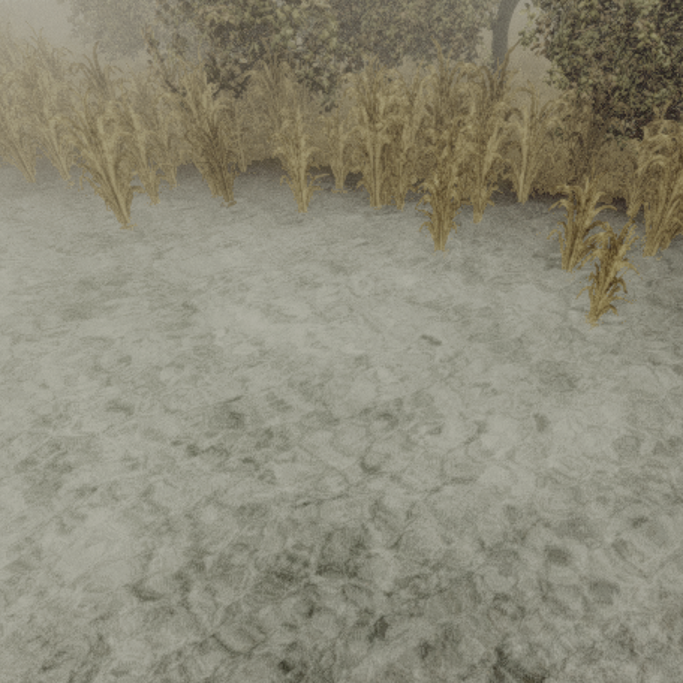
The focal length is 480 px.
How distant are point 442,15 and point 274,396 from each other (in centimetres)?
1046

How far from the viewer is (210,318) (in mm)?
5983

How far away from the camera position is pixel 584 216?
5542mm

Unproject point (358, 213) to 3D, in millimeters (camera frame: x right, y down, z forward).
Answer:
(307, -2071, 7983)

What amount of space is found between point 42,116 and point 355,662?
34.2 ft

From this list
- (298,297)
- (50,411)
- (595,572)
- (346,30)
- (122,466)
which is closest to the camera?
(595,572)

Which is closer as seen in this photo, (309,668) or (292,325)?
(309,668)

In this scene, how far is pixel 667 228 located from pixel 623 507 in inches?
164

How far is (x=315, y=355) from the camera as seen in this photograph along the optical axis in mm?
5260

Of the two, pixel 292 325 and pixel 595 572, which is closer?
pixel 595 572

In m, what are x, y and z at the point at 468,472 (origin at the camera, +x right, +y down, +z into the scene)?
(1.06, 1.10, 3.88)

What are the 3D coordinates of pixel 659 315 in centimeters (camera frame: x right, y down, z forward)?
(366, -29, 527)

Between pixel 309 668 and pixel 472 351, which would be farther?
pixel 472 351

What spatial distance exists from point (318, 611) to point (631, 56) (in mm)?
7962

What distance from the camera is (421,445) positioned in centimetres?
415

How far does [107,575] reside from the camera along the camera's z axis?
3507 millimetres

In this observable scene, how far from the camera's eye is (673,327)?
5089mm

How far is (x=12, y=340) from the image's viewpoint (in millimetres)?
5935

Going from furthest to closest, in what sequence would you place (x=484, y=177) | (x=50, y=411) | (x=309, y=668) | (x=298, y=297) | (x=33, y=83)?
(x=33, y=83)
(x=484, y=177)
(x=298, y=297)
(x=50, y=411)
(x=309, y=668)

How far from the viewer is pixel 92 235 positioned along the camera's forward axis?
8.02 meters

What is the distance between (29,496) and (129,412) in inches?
41.6

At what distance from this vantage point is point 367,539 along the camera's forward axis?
11.5ft

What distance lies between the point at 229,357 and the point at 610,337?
418 cm
